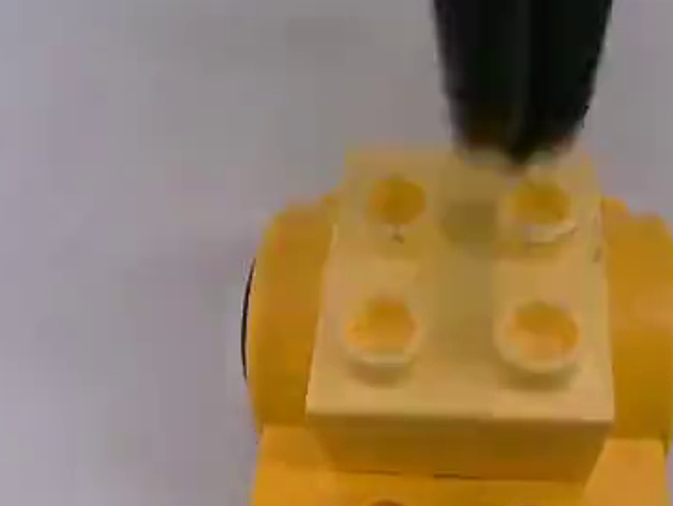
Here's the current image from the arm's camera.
Which is the far one, the surface at (638, 104) or the yellow car at (460, 475)? Reply in plain English. Comparing the yellow car at (460, 475) and the surface at (638, 104), the more distant object is the surface at (638, 104).
How far is the pale block at (464, 393) from me, looking through this camera? Report lengths in centimeters. Reply in plain English. The pale block at (464, 393) sits 7.2 cm from the camera.
Depth-wise, the surface at (34, 275) or the surface at (101, 21): which comes first? Reply in plain English. Comparing how far the surface at (34, 275) and the surface at (101, 21) are from the camera, the nearer is the surface at (34, 275).
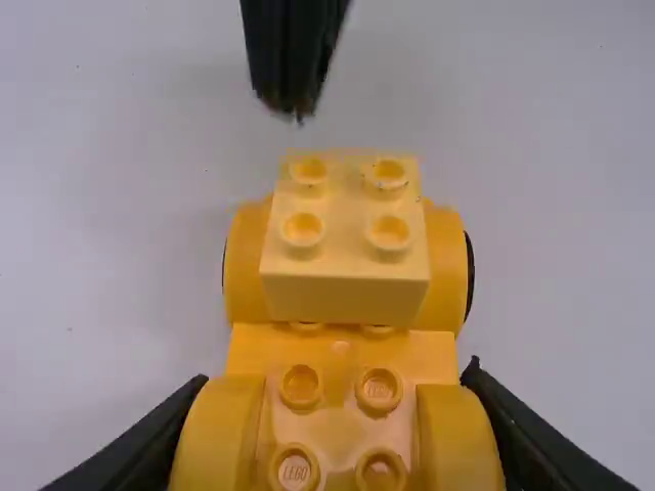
Which is the far one, the yellow chassis at (344, 353) or the surface at (530, 106)? Reply in plain English. Comparing the surface at (530, 106) and the yellow chassis at (344, 353), the more distant object is the surface at (530, 106).
How far is the surface at (274, 461) from me, looking through this camera? Report lengths in centimeters. Reply in plain English. The surface at (274, 461) sits 7.0 cm from the camera.
Depth-wise, the surface at (582, 71) or the surface at (635, 316): which comes first? Reply in plain English. Comparing how far the surface at (582, 71) and the surface at (635, 316) are from the camera, the nearer is the surface at (635, 316).
